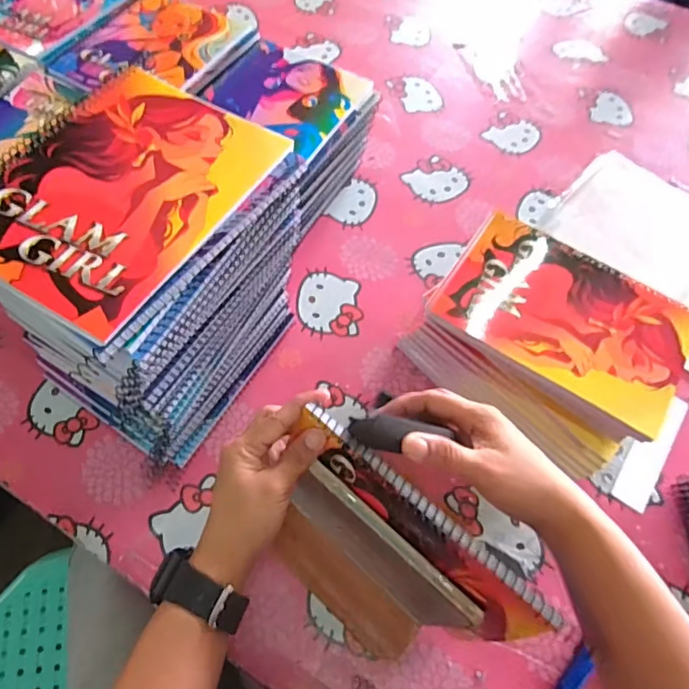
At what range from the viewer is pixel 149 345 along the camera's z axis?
0.298m

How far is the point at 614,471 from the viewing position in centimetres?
55.9

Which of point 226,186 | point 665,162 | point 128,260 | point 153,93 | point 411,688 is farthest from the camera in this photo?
point 665,162

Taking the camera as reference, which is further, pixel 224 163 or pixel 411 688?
pixel 411 688

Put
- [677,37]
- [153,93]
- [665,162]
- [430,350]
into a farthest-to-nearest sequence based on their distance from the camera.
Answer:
[677,37], [665,162], [430,350], [153,93]

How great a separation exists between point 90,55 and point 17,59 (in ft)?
0.266

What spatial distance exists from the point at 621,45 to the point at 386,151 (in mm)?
506

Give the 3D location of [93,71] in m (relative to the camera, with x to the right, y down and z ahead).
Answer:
(-0.282, -0.306, 0.546)

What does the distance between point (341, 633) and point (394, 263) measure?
0.391 meters

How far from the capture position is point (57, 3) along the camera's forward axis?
23.45 inches

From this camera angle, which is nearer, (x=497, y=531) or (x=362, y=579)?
(x=362, y=579)

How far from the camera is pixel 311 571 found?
1.494 feet

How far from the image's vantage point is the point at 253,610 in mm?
441

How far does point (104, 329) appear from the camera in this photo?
26.9 centimetres

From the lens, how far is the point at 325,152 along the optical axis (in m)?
0.550

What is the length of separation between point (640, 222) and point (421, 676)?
58.4 centimetres

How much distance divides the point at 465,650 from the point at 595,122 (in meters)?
0.727

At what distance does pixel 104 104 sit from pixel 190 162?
86mm

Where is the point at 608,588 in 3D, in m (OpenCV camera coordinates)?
(0.146, 0.140, 0.336)

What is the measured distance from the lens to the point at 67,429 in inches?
18.65

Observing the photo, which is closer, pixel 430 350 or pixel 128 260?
pixel 128 260

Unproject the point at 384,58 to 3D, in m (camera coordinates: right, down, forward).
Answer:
(0.051, -0.441, 0.829)

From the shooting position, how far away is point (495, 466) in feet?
1.135
